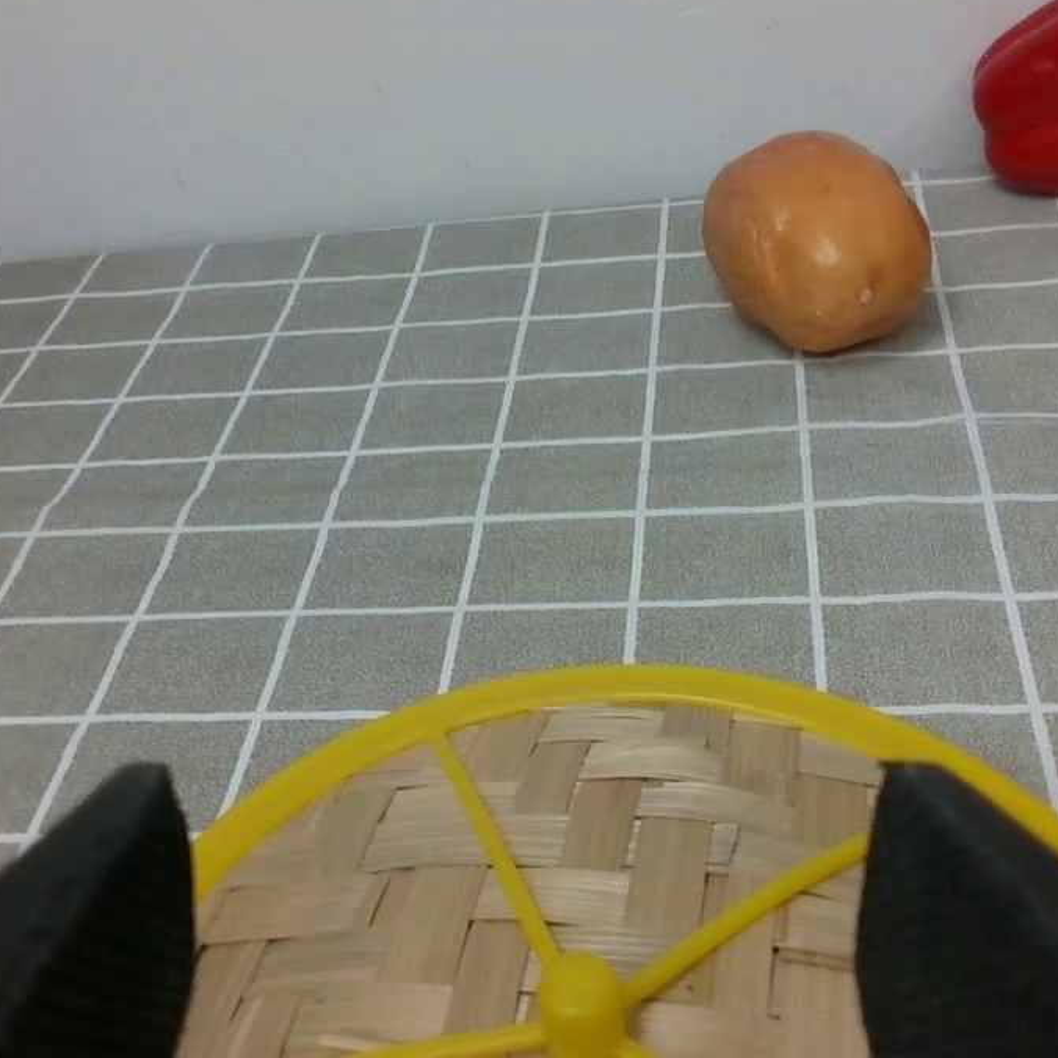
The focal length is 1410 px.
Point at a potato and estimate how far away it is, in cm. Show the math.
Location: (814, 229)
Edges: (762, 145), (873, 339)
Apparent size = sqrt((873 - 762)**2 + (339 - 145)**2) = 224 px
Real size ~ 7.7 cm
Depth = focal length * real size / apparent size = 1410 * 7.7 / 224 = 48.5 cm
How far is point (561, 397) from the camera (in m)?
0.481
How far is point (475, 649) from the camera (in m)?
0.385
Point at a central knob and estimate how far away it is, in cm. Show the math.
Location: (577, 1000)
Edges: (538, 1005), (626, 1005)
Apparent size = 626 - 538 = 88 px
Real size ~ 1.4 cm
Depth = focal length * real size / apparent size = 1410 * 1.4 / 88 = 22.4 cm
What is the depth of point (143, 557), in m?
0.447
